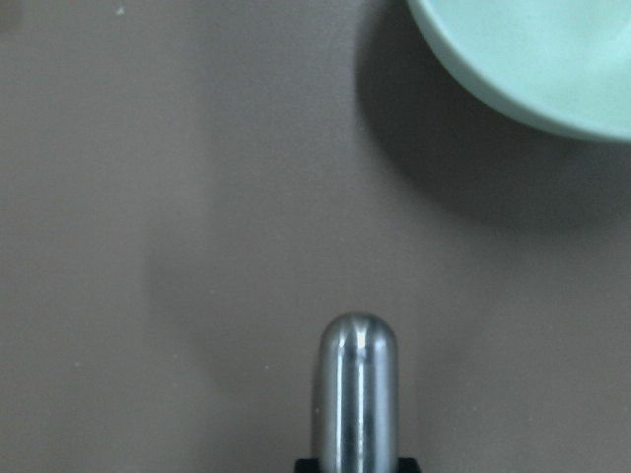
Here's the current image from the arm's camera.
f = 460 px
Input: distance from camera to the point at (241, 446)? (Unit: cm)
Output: 17.6 cm.
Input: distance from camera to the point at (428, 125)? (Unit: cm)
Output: 17.0 cm.
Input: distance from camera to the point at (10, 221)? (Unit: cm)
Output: 18.2 cm.
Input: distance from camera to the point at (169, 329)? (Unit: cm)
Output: 17.7 cm.
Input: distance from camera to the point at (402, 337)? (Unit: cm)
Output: 17.1 cm.
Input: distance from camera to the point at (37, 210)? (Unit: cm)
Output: 18.1 cm.
